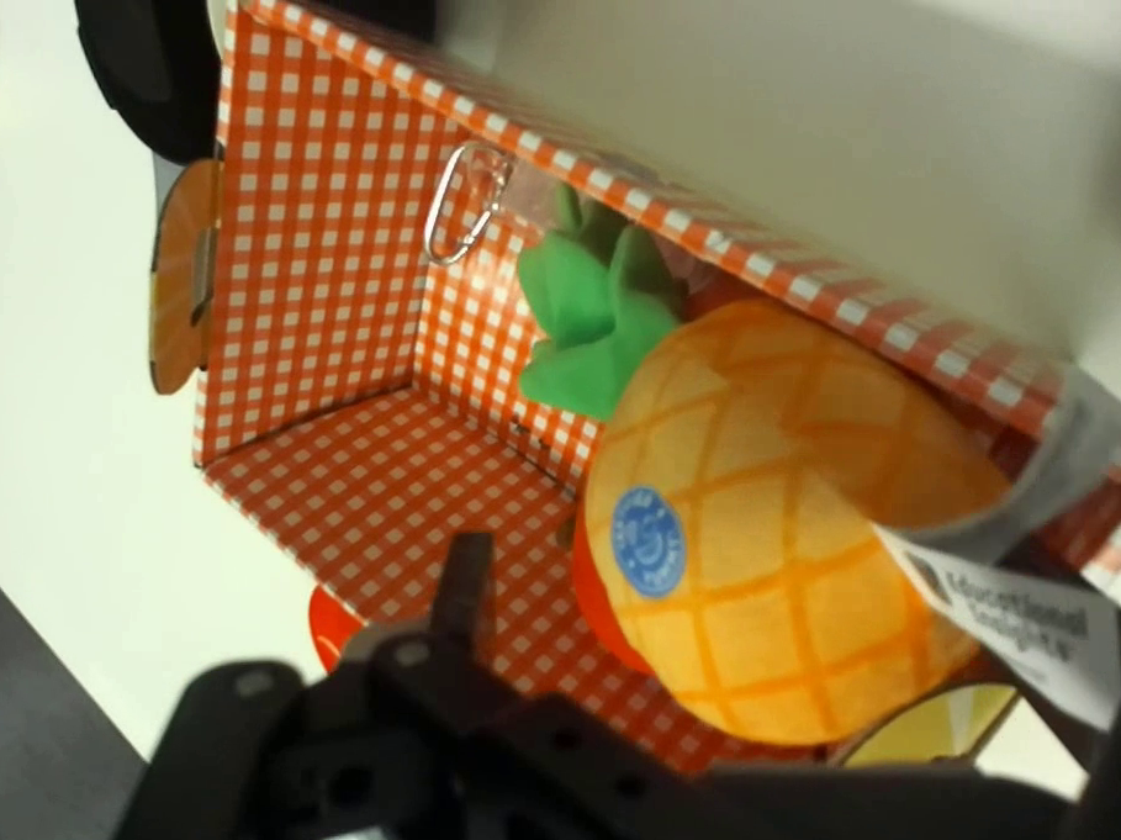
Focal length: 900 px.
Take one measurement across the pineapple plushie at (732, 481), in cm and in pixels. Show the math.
Real size ≈ 7.5 cm
Opposite edges: (637, 654), (819, 326)
Apparent size = √((819 - 637)² + (654 - 326)²) = 375 px
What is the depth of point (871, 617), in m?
0.16
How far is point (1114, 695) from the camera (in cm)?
12.1
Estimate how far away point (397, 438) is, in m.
0.36
